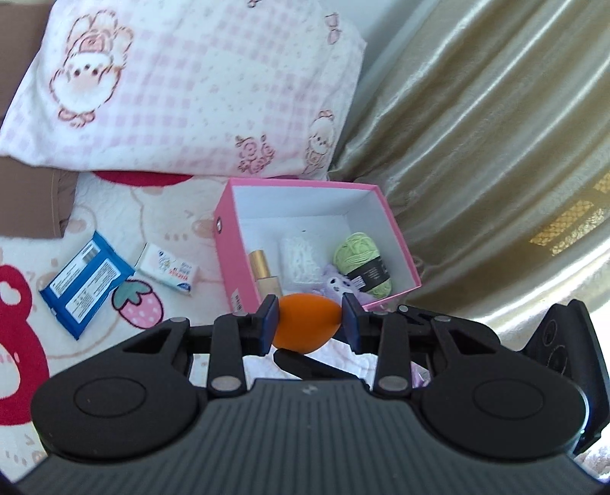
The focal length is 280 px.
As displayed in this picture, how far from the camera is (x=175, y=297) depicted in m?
0.355

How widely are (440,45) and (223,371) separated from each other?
2.527 ft

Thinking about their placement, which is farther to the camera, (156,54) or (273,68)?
(273,68)

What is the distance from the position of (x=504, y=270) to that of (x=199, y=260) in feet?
2.131

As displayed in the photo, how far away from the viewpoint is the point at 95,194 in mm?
346

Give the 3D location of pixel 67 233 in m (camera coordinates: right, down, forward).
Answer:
(-0.345, -0.002, 0.301)

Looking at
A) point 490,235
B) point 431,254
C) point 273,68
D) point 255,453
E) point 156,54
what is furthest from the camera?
point 431,254

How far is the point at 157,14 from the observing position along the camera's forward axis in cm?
24.5

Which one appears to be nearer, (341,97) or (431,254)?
(341,97)

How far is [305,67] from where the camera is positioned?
46.8 centimetres

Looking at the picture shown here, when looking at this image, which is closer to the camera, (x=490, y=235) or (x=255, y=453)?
(x=255, y=453)

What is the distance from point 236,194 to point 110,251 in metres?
0.198

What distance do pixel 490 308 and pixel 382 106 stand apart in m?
0.561

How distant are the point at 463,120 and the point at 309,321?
65.6 cm

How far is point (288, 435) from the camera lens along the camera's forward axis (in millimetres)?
46

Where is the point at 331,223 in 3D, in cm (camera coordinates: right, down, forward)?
(4.8, -2.2, 57.2)

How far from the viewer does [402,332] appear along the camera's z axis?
8.7 cm

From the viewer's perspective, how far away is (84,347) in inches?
9.95

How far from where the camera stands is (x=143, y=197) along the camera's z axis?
15.30 inches

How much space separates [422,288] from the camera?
740mm

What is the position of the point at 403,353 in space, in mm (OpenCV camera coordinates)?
(27, 34, 73)

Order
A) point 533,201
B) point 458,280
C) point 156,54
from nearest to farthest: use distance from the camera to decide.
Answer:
point 156,54 < point 533,201 < point 458,280

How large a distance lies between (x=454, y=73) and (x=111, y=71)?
0.739 m
